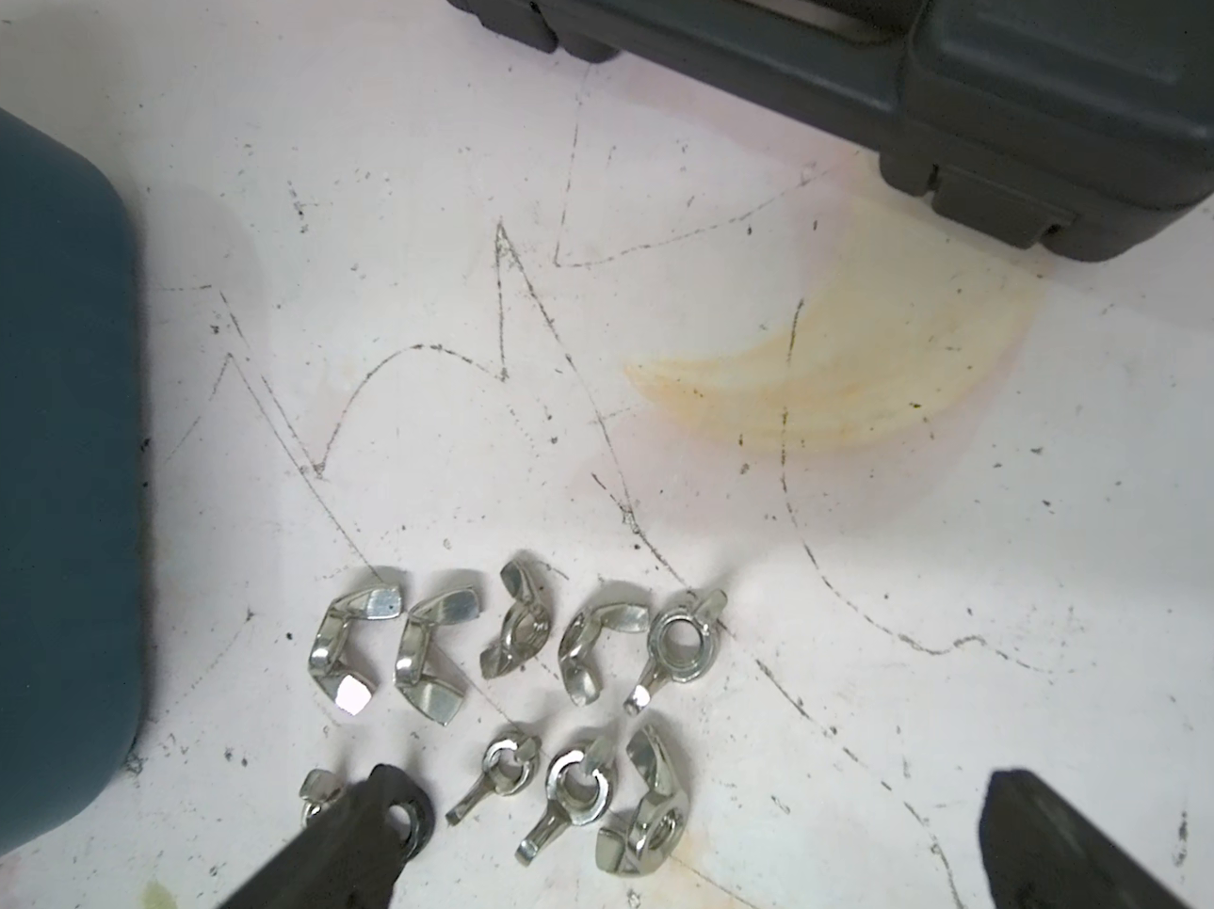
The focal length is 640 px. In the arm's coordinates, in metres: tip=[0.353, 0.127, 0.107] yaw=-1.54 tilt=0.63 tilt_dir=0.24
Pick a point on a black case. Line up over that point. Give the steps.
Black case: pixel (1055, 51)
Going straight down, the gripper lands at: (734, 686)
Offset right in the image ≈ 0.070 m
Offset up in the image ≈ 0.127 m
Image right, in the arm's axes = (cos(yaw), sin(yaw)) = (cos(-1.54), sin(-1.54)) = (0.031, -1.000)
Image up, in the arm's axes = (-sin(yaw), cos(yaw)) = (1.000, 0.031)
Move = offset right * image right + offset up * image up = 0.070 * (0.031, -1.000) + 0.127 * (1.000, 0.031) = (0.129, -0.066) m
New position = tip + move = (0.353, 0.127) + (0.129, -0.066) = (0.482, 0.061) m
Distance to move = sqrt(0.129^2 + (-0.066)^2) = 0.145 m
Lined up to begin with (within 0.02 m)? 0.145 >= 0.02, so no
